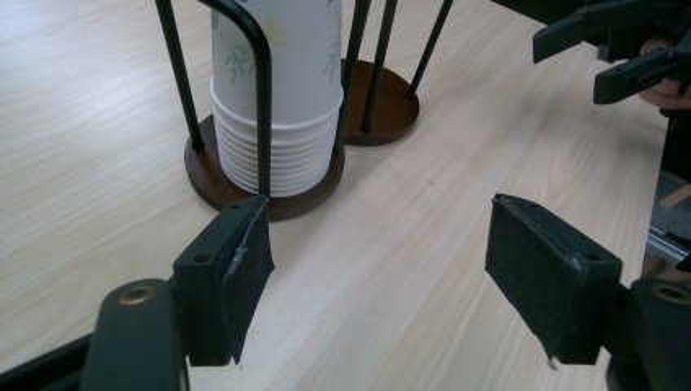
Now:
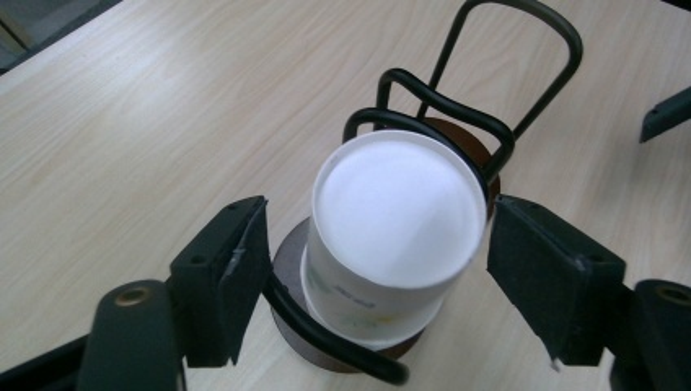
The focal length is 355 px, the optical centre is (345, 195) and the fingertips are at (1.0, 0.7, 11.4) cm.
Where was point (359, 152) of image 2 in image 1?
out of view
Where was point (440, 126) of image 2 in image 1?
[370, 65]
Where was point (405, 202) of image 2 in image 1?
out of view
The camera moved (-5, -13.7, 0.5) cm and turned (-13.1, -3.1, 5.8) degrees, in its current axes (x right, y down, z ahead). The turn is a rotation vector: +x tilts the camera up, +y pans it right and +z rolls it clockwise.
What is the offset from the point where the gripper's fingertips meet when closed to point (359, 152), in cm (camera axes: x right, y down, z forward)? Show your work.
Same point in image 1: out of view, so can't triangulate
Depth by eye: about 12.0 cm
Right of the camera = (x - centre x) * depth / focal length = (359 - 345) * 12.0 / 355 = 0.5 cm
Down from the camera = (y - centre y) * depth / focal length = (152 - 195) * 12.0 / 355 = -1.5 cm
Offset = (right, down, depth) - fingertips = (0.5, -1.5, 12.0) - (1.0, 0.7, 11.4) = (-0.5, -2.2, 0.6) cm
Between the fingers? no
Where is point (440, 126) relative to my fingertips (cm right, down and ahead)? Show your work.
Same point in image 1: (370, 65)
Lens distortion: small
Corrected for the turn = (370, 65) rotated by (13.1, 3.1, -5.8) degrees = (374, -41)
Shift in y = -41 - 126 = -167 px
Pixels from centre = -41 - 195 = -236 px
Depth = (focal length * move down - pixels from centre * move ahead) / shift = (355 * (-13.7) - (-236) * 0.5) / (-167) = (-4863.5 - (-118)) / (-167) = -4745.5 / (-167) = 28.4 cm
Right of the camera = (x - centre x) * depth / focal length = (440 - 345) * 28.4 / 355 = 7.6 cm
Down from the camera = (y - centre y) * depth / focal length = (126 - 195) * 28.4 / 355 = -5.5 cm
Offset = (right, down, depth) - fingertips = (7.6, -5.5, 28.4) - (1.0, 0.7, 11.4) = (6.6, -6.2, 17.0) cm
Between the fingers? no
